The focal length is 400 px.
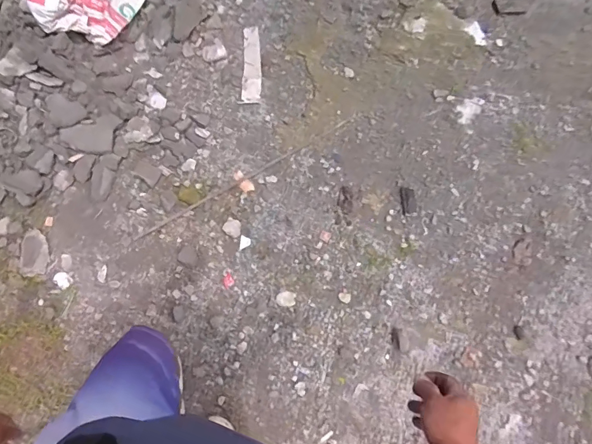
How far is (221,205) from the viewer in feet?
5.175

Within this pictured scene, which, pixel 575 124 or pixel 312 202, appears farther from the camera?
pixel 575 124

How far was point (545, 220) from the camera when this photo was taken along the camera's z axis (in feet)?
6.249

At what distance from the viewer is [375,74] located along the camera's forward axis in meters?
1.975

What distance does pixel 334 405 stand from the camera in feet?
4.582

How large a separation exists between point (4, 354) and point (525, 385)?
1.850 meters

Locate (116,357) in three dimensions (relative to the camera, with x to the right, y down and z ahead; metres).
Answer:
(-0.310, 0.233, 0.641)

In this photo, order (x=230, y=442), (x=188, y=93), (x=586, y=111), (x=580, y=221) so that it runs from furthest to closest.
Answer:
(x=586, y=111) > (x=580, y=221) > (x=188, y=93) > (x=230, y=442)

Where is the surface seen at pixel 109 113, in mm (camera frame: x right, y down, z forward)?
(-798, -465, 1613)

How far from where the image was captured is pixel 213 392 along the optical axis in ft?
4.254

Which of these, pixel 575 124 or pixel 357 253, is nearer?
pixel 357 253

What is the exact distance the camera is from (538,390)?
1.619 meters

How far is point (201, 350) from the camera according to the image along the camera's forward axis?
4.399ft

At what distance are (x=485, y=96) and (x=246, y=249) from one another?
135.9cm

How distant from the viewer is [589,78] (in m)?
2.360

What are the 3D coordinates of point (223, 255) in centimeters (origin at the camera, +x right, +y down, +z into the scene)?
(-28.5, 13.0, 150.0)

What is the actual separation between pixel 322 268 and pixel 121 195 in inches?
32.93

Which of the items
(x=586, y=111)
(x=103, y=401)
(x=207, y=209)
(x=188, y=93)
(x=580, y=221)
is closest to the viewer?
(x=103, y=401)

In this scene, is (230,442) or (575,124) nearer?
(230,442)

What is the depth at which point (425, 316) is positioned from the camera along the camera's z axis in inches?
63.09

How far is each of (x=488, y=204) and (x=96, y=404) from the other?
1716 millimetres

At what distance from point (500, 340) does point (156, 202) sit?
1.422m

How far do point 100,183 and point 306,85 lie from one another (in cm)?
103.0
